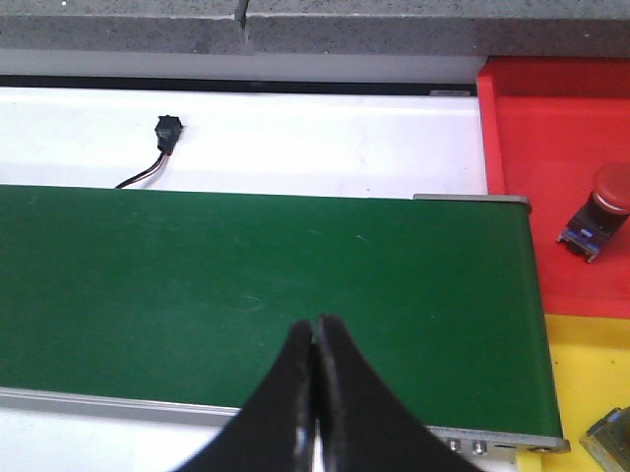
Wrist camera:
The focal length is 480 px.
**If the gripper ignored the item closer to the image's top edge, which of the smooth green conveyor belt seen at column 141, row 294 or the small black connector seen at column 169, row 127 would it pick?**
the smooth green conveyor belt

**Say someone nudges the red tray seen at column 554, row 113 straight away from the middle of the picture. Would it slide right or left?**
right

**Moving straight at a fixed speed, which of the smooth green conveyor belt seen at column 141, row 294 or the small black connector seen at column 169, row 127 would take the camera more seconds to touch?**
the small black connector

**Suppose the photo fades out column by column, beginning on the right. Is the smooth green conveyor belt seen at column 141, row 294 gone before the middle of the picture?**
no

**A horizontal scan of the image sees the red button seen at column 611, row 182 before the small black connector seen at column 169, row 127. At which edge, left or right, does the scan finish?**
left

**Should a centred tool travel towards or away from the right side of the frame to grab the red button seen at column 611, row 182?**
towards

